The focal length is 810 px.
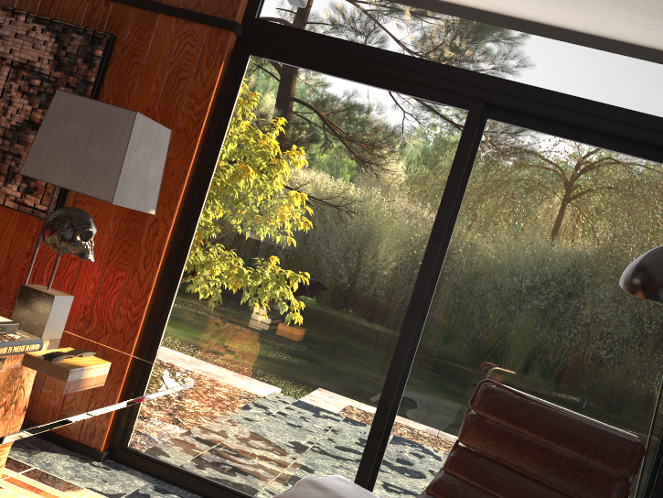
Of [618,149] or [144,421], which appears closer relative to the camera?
[618,149]

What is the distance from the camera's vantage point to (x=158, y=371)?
2503 millimetres

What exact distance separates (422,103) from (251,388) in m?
1.39

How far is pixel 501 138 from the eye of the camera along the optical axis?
336cm

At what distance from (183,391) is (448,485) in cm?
129

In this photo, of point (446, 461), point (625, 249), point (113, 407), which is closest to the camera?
point (113, 407)

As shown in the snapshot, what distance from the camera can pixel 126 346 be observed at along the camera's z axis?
3.46 meters

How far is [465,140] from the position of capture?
3338mm

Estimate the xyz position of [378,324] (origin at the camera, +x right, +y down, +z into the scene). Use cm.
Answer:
(19, 31, 336)

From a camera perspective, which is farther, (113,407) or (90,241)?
(90,241)

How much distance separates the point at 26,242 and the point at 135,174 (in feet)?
4.71

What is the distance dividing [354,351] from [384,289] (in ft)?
0.94

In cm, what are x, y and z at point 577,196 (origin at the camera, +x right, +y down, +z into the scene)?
(98, -21, 330)

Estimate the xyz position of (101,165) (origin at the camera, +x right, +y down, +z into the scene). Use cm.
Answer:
(-66, -24, 231)

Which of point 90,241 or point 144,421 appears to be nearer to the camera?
point 90,241

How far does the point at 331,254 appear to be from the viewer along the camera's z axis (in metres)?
3.41

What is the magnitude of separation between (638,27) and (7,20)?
271 centimetres

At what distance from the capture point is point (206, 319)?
349 cm

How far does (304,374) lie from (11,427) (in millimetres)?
1924

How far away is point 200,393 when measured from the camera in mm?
3477

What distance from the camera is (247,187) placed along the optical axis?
3.50m

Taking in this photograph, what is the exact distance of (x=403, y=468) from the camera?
3.35 metres

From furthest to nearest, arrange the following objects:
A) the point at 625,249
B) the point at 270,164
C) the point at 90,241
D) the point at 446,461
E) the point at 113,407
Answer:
the point at 270,164
the point at 625,249
the point at 446,461
the point at 90,241
the point at 113,407
